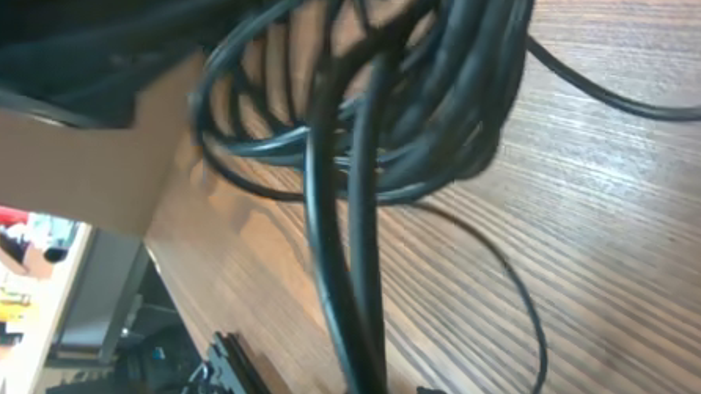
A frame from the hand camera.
Prompt: Work out how far pixel x=217, y=22 is from the camera's viewpoint.
(A) 2.7 in (B) 5.6 in (C) 1.3 in
Response: B

Prompt: Of pixel x=54, y=347 and pixel x=404, y=256, which lies nearer to the camera?
(A) pixel x=54, y=347 (B) pixel x=404, y=256
Response: B

Prompt: Can you see whether pixel x=527, y=207 or pixel x=126, y=391 is farther from the camera?
(A) pixel x=126, y=391 (B) pixel x=527, y=207
Response: A

Prompt: What's the depth to pixel x=137, y=299?
(A) 14.2 in (B) 26.3 in (C) 90.7 in (D) 48.9 in
Response: C

Prompt: How far from the camera would you say pixel x=536, y=82 is?
(A) 5.7 in (B) 1.3 in (C) 12.0 in (D) 2.8 in
Response: C

